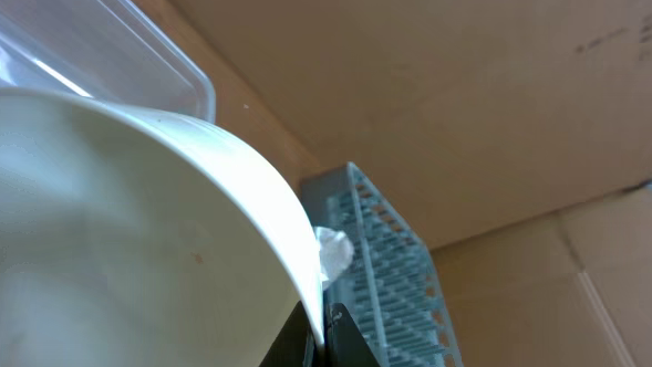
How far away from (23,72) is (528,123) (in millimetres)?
860

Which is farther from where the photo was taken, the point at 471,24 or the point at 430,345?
the point at 430,345

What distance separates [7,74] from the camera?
0.887ft

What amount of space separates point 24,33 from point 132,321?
0.960ft

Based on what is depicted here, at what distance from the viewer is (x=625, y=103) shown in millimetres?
778

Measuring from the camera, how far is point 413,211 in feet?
3.437

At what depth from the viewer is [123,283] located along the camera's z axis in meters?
0.128

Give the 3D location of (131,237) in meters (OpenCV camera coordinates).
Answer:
(-0.070, 0.019, 0.126)

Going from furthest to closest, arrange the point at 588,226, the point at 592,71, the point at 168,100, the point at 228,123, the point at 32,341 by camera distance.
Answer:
the point at 588,226 → the point at 592,71 → the point at 228,123 → the point at 168,100 → the point at 32,341

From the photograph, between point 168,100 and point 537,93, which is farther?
point 537,93

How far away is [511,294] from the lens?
3.656ft

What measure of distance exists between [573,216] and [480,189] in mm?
386

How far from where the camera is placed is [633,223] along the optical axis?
1042 millimetres

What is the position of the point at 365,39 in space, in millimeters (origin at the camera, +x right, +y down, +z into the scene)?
(65, -238, 598)

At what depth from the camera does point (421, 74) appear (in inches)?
26.16

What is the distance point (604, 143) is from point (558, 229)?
1.166ft

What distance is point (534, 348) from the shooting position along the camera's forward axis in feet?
3.362

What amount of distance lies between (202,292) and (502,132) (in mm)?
825

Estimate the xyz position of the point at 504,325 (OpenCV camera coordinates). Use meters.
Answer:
(0.542, 0.434, 1.087)

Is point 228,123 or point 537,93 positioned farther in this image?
point 537,93

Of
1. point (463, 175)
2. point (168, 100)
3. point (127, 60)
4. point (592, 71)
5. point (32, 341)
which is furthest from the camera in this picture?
point (463, 175)

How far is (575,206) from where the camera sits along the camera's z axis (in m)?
1.133
